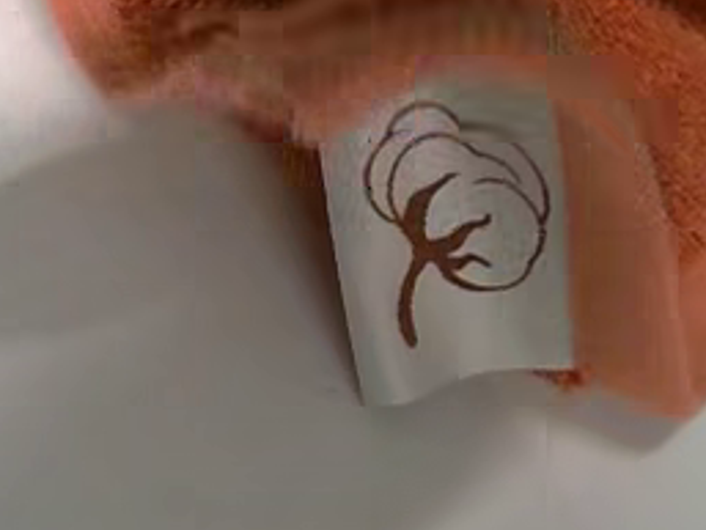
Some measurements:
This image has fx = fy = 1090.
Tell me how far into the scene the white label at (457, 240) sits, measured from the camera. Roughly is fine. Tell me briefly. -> About 165 mm.
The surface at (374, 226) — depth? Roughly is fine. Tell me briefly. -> I'd say 162 mm.
